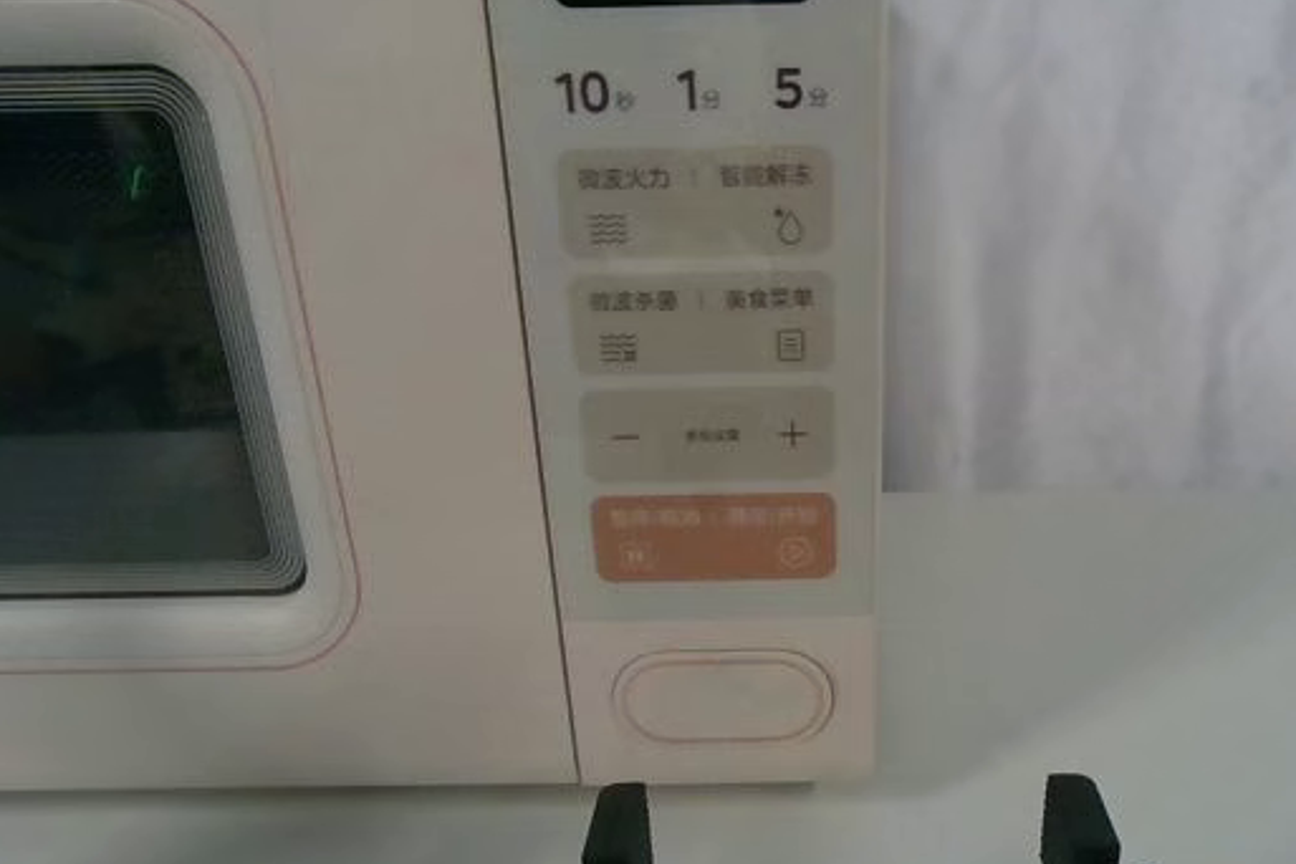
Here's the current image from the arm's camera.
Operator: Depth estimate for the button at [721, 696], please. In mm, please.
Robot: 262 millimetres
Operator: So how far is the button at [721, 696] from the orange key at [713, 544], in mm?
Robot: 45 millimetres
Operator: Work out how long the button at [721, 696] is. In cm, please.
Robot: 5.7 centimetres
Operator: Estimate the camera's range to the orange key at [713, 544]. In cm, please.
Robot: 24.4 centimetres
